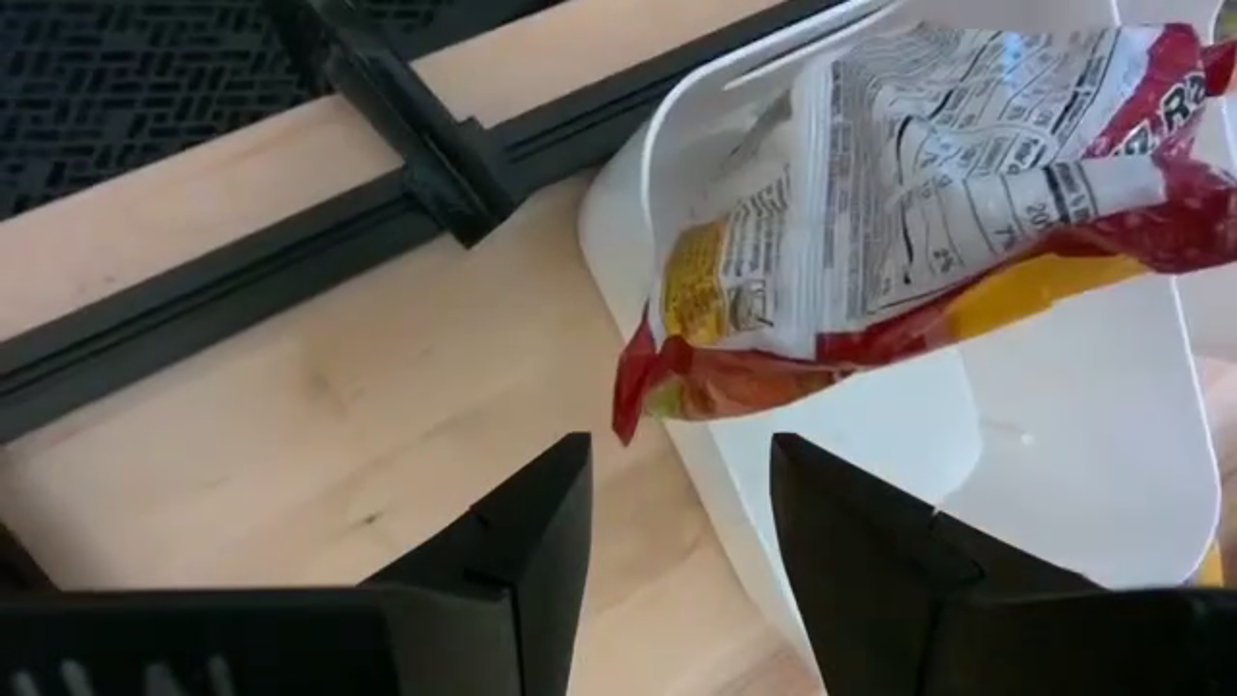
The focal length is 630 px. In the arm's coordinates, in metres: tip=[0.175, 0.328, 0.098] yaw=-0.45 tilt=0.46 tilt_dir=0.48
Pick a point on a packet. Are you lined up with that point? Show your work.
Packet: at (878, 260)
Where the gripper would land: (569, 419)
Gap right in the picture ≈ 0.043 m
Gap up in the picture ≈ 0.038 m
Picture right, in the arm's axes = (cos(yaw), sin(yaw)) = (cos(-0.45), sin(-0.45)) = (0.900, -0.435)
Picture up, in the arm's axes = (-sin(yaw), cos(yaw)) = (0.435, 0.900)
Move = gap right · picture right + gap up · picture up = 0.043 · (0.900, -0.435) + 0.038 · (0.435, 0.900) = (0.055, 0.015) m
New position = tip + move = (0.175, 0.328) + (0.055, 0.015) = (0.230, 0.343) m
Distance to move = √(0.055² + 0.015²) = 0.057 m
Lined up (within 0.02 m)? 0.057 ≥ 0.02, so no
